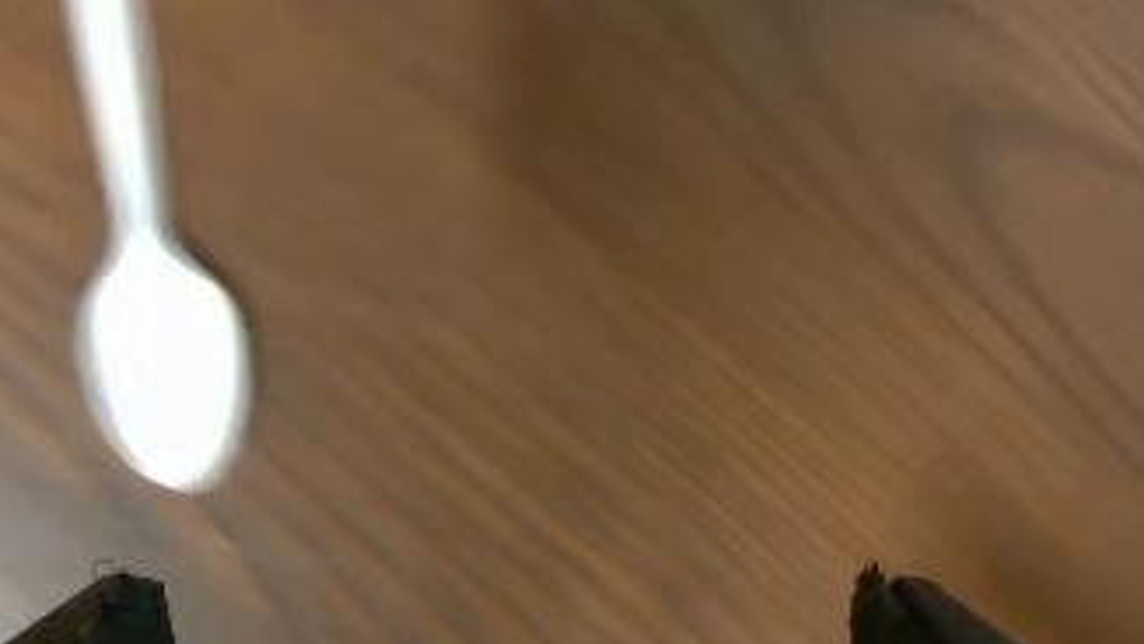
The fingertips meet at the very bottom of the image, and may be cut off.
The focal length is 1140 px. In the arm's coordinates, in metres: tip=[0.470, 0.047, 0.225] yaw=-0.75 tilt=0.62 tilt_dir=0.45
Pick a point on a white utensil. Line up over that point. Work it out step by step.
White utensil: pixel (162, 355)
Spot straight below the gripper: (293, 444)
Gap right in the image ≈ -0.037 m
Gap up in the image ≈ 0.025 m
Image right, in the arm's axes = (cos(yaw), sin(yaw)) = (cos(-0.75), sin(-0.75)) = (0.732, -0.682)
Image up, in the arm's axes = (-sin(yaw), cos(yaw)) = (0.682, 0.732)
Move = gap right · image right + gap up · image up = -0.037 · (0.732, -0.682) + 0.025 · (0.682, 0.732) = (-0.010, 0.044) m
New position = tip + move = (0.470, 0.047) + (-0.010, 0.044) = (0.460, 0.091) m
Length of the move = √((-0.010)² + 0.044²) = 0.045 m
Already lined up (within 0.02 m)? 0.045 ≥ 0.02, so no
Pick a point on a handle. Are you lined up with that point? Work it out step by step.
Handle: pixel (110, 19)
Spot straight below the gripper: (293, 444)
Gap right in the image ≈ -0.054 m
Gap up in the image ≈ 0.120 m
Image right, in the arm's axes = (cos(yaw), sin(yaw)) = (cos(-0.75), sin(-0.75)) = (0.732, -0.682)
Image up, in the arm's axes = (-sin(yaw), cos(yaw)) = (0.682, 0.732)
Move = gap right · image right + gap up · image up = -0.054 · (0.732, -0.682) + 0.120 · (0.682, 0.732) = (0.042, 0.125) m
New position = tip + move = (0.470, 0.047) + (0.042, 0.125) = (0.512, 0.172) m
Length of the move = √(0.042² + 0.125²) = 0.132 m
Lined up (within 0.02 m)? 0.132 ≥ 0.02, so no
